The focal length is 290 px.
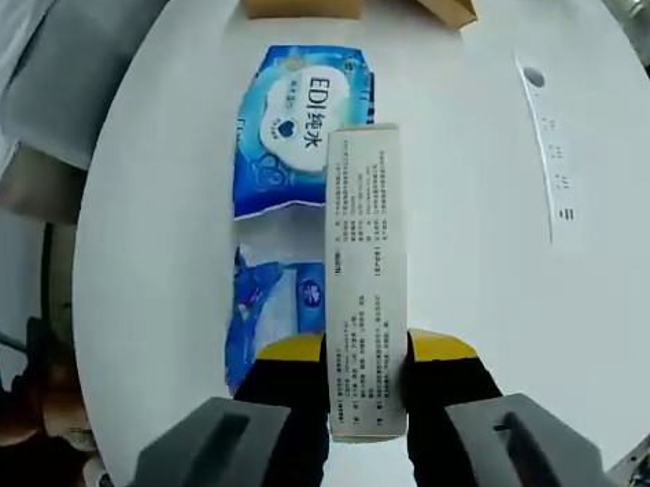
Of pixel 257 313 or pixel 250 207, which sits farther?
pixel 250 207

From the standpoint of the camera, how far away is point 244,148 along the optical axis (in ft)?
0.757

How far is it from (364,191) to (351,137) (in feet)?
0.070

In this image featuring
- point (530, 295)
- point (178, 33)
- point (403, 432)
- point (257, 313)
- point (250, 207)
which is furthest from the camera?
point (178, 33)

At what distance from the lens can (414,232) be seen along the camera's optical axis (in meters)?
0.262

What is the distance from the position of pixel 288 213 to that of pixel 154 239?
14.8 centimetres

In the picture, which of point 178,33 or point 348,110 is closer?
point 348,110

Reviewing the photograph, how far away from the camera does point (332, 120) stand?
23.2 cm

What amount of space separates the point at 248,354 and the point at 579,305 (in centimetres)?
36.2

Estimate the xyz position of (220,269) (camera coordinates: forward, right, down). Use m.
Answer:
(0.260, -0.099, 0.026)

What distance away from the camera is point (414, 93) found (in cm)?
28.1

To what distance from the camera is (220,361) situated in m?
0.250

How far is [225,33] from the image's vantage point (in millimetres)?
298

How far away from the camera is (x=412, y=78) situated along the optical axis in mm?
284

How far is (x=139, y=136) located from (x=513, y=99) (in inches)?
18.71

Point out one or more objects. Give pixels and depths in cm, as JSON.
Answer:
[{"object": "narrow white carton", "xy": [365, 279], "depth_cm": 9.4}, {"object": "blue wipes pack", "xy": [294, 148], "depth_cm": 22.9}]

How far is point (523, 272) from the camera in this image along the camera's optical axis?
25.4 centimetres

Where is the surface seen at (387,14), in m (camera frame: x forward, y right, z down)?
(0.300, 0.075, -0.313)
